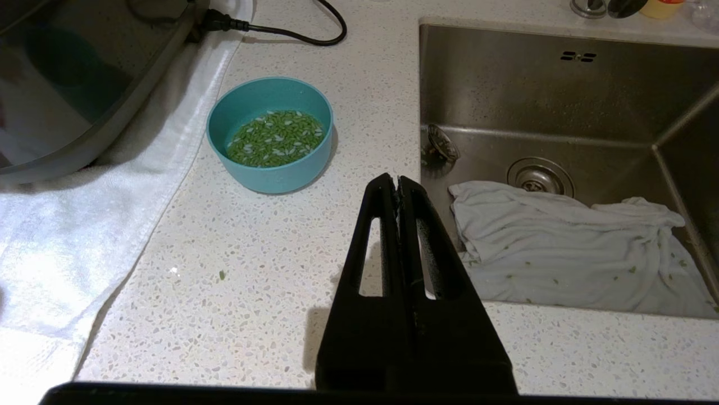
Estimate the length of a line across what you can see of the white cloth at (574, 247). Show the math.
Actual size ≈ 36.6 cm
Opposite edges: (460, 238), (691, 258)
Apparent size = sqrt((691 - 460)^2 + (258 - 238)^2) = 232 px
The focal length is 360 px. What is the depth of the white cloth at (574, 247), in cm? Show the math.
Depth = focal length * actual size / apparent size = 360 * 36.6 / 232 = 56.8 cm
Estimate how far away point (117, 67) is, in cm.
29.4
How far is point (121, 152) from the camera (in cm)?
36.9
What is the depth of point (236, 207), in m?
0.343
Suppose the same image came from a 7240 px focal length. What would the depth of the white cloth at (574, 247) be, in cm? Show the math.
Depth = focal length * actual size / apparent size = 7240 * 36.6 / 232 = 1142.2 cm
